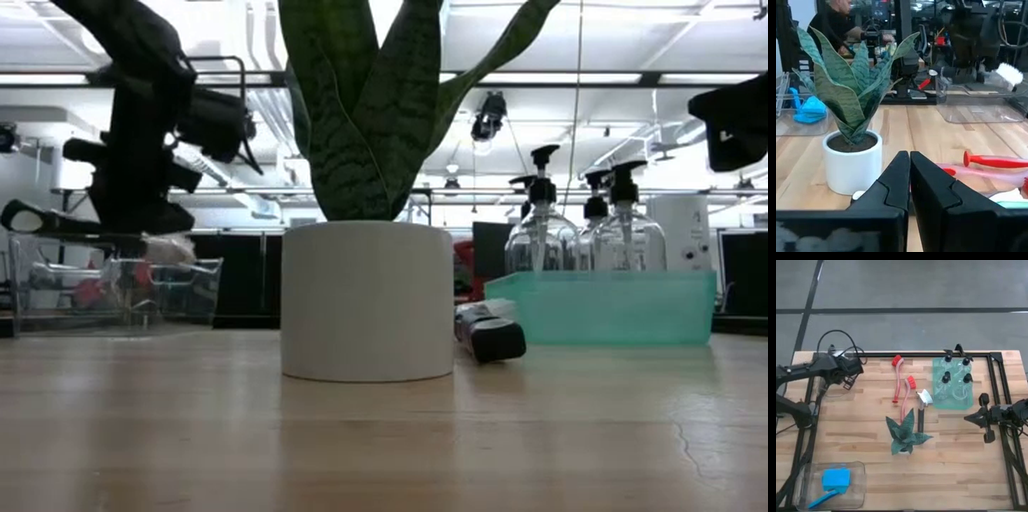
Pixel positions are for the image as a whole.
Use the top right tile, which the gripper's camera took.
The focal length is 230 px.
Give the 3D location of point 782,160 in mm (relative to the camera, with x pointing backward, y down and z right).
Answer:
(-435, 68, -235)

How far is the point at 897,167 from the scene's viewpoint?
8.5 centimetres

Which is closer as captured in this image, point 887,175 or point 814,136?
point 887,175

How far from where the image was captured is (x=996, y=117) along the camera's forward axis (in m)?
0.638

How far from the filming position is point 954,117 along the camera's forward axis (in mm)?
629

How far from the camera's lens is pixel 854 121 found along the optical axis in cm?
32.3

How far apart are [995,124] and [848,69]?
0.472 metres

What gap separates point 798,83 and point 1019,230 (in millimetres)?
765

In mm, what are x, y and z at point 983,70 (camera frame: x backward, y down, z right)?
(-583, -139, 204)

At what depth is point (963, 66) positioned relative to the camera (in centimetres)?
58.2

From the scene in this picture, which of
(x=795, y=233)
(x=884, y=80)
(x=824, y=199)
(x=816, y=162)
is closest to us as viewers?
(x=795, y=233)

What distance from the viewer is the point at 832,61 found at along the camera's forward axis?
0.288 meters

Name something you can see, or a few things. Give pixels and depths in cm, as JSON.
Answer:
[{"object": "white bristles", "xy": [1010, 73], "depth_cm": 59.9}]

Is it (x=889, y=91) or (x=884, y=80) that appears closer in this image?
(x=884, y=80)

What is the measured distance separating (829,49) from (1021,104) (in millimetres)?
541

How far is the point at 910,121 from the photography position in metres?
0.630

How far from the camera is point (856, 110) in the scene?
302mm

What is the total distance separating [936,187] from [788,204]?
1.081 ft
